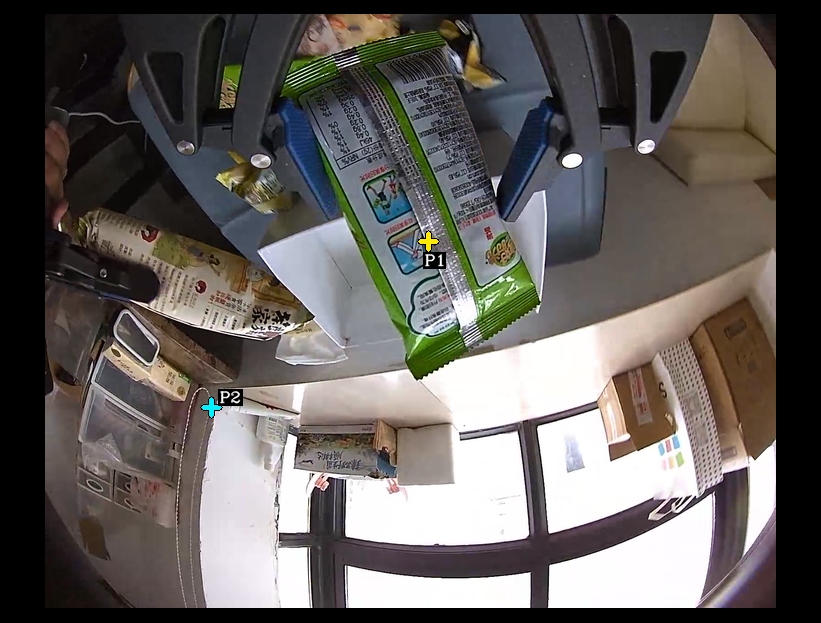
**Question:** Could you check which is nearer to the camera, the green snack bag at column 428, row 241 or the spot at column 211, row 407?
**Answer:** the green snack bag at column 428, row 241

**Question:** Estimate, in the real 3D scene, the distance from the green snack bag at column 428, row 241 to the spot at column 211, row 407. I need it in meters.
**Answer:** 0.774 metres

